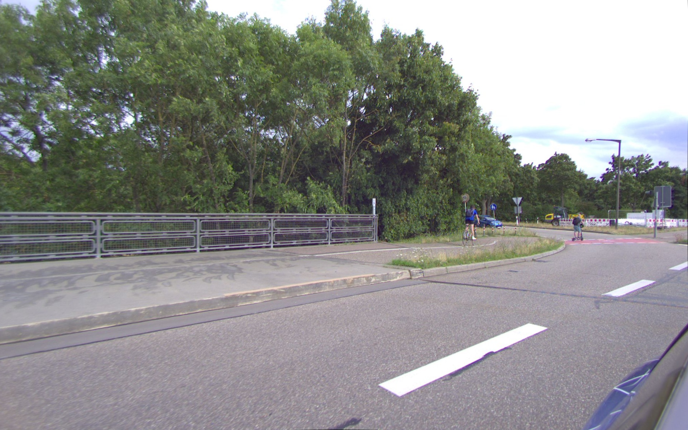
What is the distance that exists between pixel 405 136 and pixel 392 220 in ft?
12.6

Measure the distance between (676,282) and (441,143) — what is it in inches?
344

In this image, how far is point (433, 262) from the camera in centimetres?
902

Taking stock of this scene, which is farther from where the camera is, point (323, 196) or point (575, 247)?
point (575, 247)

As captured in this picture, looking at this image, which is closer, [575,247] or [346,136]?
[346,136]

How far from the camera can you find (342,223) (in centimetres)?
1434

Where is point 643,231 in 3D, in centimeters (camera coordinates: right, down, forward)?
(2493, 160, 2914)

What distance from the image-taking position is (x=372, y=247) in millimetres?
11407

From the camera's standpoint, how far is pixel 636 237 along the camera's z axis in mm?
24271

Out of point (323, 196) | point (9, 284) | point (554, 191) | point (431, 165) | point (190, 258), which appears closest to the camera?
point (9, 284)

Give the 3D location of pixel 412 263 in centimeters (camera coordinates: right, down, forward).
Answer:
(176, 123, 858)

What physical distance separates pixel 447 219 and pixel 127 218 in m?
16.4

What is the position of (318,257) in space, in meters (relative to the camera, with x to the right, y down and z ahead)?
(-0.54, 1.14, 8.93)

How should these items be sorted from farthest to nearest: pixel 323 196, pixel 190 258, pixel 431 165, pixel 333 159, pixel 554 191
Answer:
pixel 554 191 > pixel 333 159 > pixel 431 165 > pixel 323 196 > pixel 190 258

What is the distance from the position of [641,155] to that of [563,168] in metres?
12.8

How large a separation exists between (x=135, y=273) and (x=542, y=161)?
275 ft

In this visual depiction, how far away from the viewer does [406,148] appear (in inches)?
523

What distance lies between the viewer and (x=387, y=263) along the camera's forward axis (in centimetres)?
853

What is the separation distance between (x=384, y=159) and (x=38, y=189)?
11792 millimetres

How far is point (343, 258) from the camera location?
912cm

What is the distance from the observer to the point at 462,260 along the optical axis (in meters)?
9.89

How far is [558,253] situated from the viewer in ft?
46.1

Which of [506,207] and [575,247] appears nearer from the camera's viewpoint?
[575,247]
